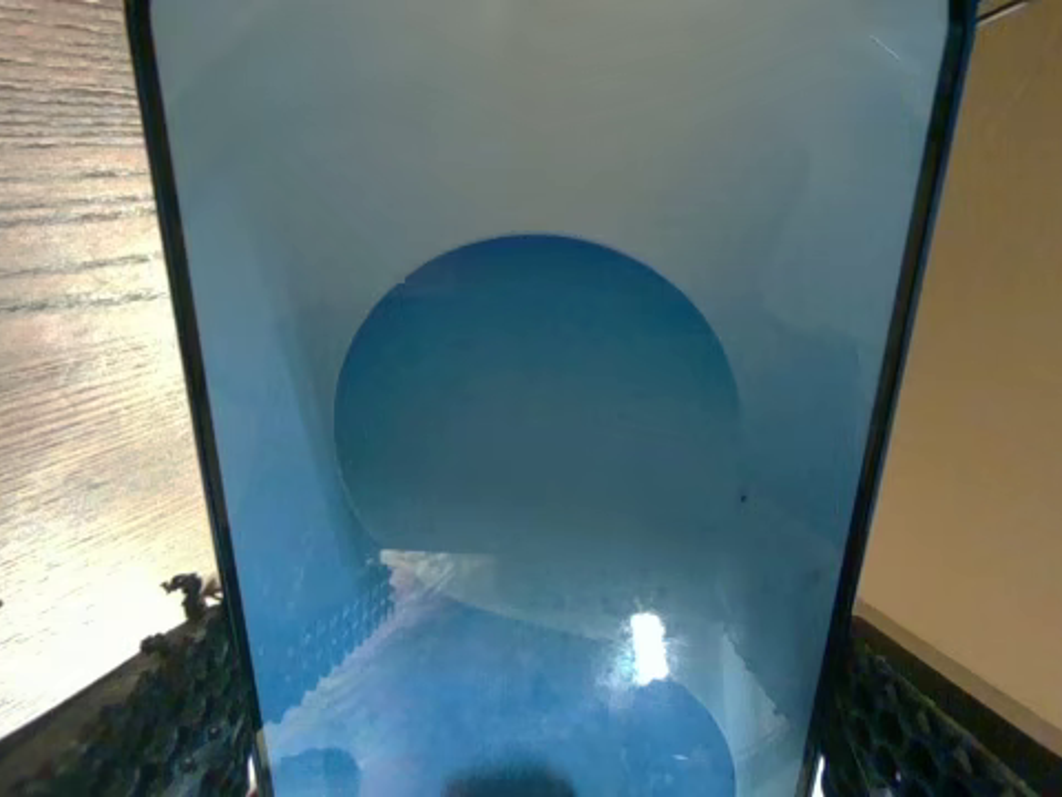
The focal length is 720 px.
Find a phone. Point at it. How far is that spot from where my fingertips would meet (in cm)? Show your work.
Where the fingertips would meet: at (542, 654), depth ≈ 9.5 cm
Phone: at (543, 218), depth ≈ 7.5 cm
Forward = object depth - fingertip depth = 7.5 - 9.5 = -2.0 cm
Right of the fingertips ≈ 0.0 cm
Down from the fingertips ≈ -5.3 cm
Straight-line distance = sqrt(forward^2 + right^2 + down^2) = sqrt((-2.0)^2 + 0.0^2 + (-5.3)^2) = 5.7 cm
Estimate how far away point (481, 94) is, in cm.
7.1
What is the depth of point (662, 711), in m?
0.093
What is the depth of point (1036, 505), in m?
0.623
